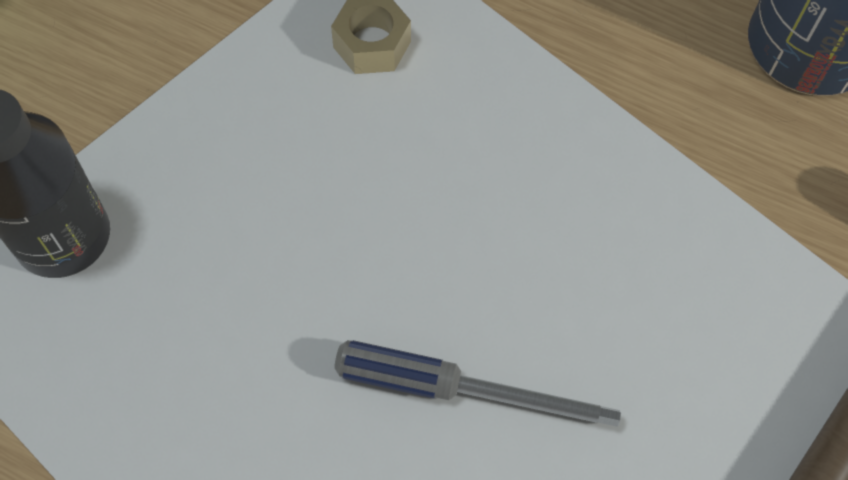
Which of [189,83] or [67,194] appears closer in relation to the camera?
[67,194]

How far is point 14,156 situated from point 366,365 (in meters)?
0.18

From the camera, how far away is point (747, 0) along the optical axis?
2.089 feet

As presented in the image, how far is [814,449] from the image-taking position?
500 millimetres

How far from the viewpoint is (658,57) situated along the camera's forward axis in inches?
24.33

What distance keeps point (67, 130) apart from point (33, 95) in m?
0.03

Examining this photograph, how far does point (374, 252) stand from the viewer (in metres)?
0.56

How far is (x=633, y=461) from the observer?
0.52 meters

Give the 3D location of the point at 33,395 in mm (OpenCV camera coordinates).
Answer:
(-189, 75, 525)

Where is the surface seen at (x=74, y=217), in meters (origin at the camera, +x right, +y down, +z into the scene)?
(-0.166, -0.011, 0.516)

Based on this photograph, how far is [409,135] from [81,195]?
177mm

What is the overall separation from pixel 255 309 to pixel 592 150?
200 millimetres

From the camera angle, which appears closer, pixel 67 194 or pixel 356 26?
pixel 67 194

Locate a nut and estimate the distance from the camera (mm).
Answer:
[373,51], 591 mm

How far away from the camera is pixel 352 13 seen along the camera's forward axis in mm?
602

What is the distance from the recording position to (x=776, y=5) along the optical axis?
57.5 cm

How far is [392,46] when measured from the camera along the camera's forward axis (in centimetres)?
59.3

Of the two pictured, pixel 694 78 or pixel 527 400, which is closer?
pixel 527 400
